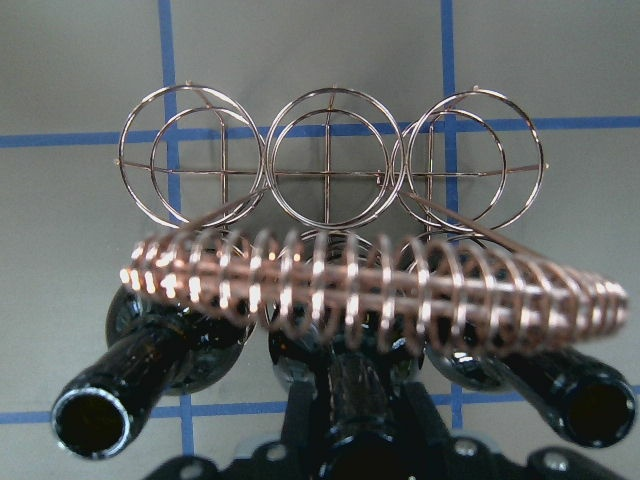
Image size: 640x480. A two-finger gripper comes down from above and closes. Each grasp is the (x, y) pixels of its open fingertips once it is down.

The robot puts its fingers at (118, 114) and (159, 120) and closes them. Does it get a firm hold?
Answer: Yes

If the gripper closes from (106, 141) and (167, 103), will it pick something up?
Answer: No

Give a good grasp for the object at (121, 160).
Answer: [[105, 146], [141, 151]]

